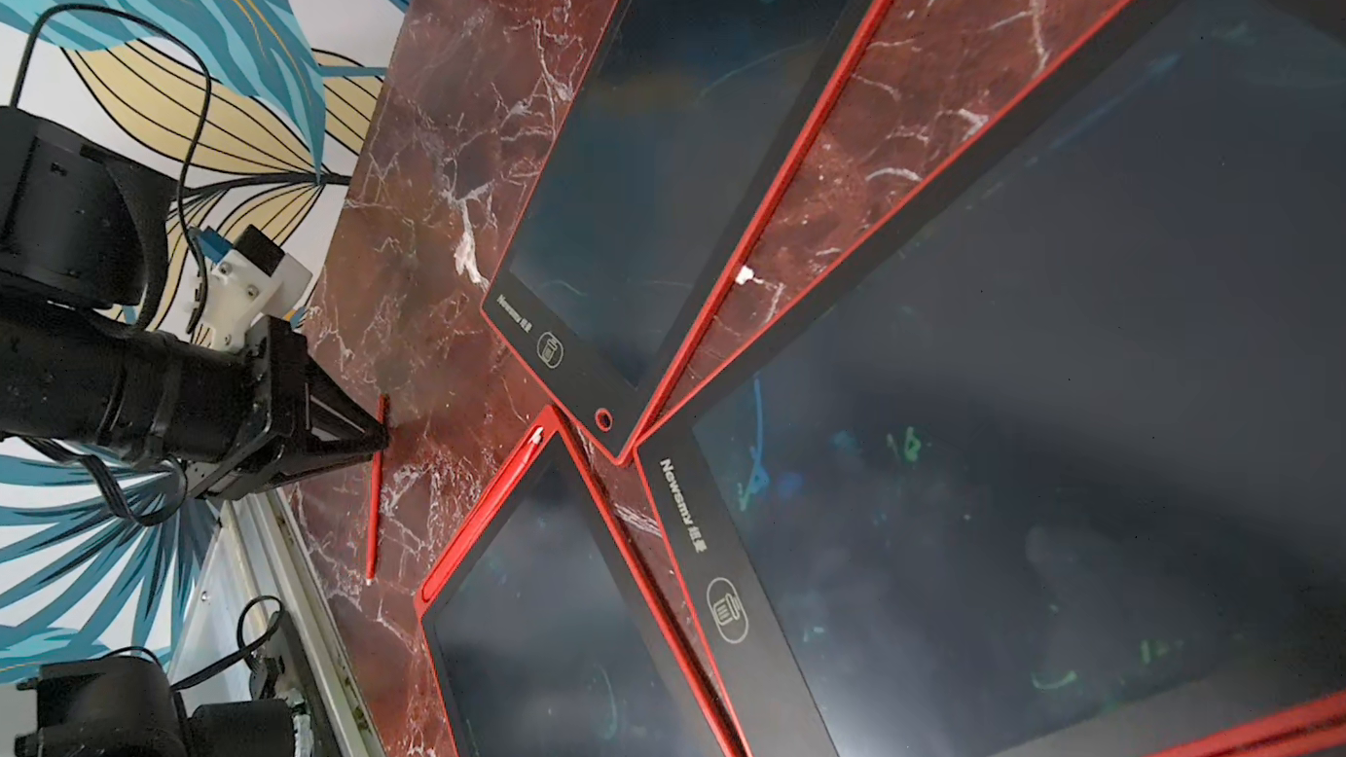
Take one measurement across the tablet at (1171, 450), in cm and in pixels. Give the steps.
Real size ≈ 14.6 cm
Edges: (1042, 79), (1262, 713)
Size in pixels = sqrt((1262 - 1042)^2 + (713 - 79)^2) = 671 px
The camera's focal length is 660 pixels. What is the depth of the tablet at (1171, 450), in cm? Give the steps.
Distance from the camera = focal length * real size / size in pixels = 660 * 14.6 / 671 = 14.4 cm
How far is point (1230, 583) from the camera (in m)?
0.14
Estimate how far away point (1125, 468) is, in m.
0.15
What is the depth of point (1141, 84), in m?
0.16
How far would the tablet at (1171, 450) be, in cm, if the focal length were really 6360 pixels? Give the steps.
Distance from the camera = focal length * real size / size in pixels = 6360 * 14.6 / 671 = 138.4 cm
